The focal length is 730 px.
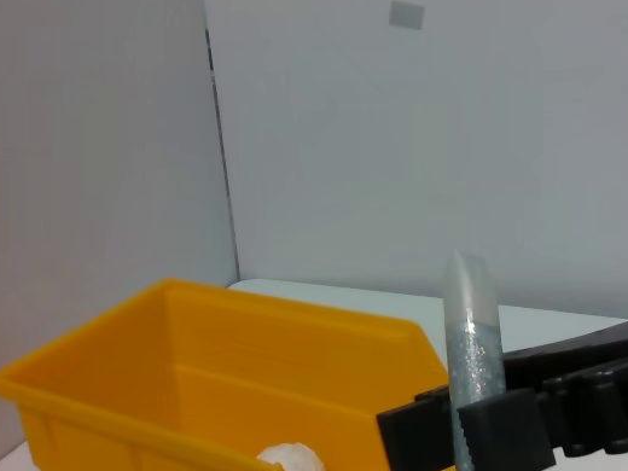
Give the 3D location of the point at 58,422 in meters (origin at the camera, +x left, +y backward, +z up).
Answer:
(0.128, -0.369, -0.094)

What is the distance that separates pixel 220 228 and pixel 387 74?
0.23m

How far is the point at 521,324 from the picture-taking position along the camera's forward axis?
0.65 m

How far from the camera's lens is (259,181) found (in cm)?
76.1

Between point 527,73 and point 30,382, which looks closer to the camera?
point 30,382

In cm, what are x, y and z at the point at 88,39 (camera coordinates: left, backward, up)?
(17.5, -57.4, 15.2)

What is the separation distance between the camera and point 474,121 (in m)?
0.66

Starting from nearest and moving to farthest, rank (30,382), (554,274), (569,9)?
(30,382)
(569,9)
(554,274)

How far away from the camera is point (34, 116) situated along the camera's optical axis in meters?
0.53

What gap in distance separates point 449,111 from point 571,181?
12.3 cm

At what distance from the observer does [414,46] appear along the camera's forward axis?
660 mm

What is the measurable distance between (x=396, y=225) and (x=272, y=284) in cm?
15.8

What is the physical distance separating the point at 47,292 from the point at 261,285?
281 millimetres

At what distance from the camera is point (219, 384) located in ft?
1.57

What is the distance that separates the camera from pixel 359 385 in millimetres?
426

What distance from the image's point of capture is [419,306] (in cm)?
70.9

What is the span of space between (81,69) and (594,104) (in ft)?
1.37

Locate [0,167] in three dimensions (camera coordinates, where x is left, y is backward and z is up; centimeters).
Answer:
(21.5, -50.7, 4.7)

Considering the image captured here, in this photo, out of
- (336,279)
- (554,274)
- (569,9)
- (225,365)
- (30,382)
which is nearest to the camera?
(30,382)

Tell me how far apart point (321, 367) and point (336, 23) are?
1.194 feet

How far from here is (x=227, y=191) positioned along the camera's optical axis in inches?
30.51

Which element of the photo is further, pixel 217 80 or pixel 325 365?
pixel 217 80

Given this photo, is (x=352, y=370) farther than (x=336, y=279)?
No
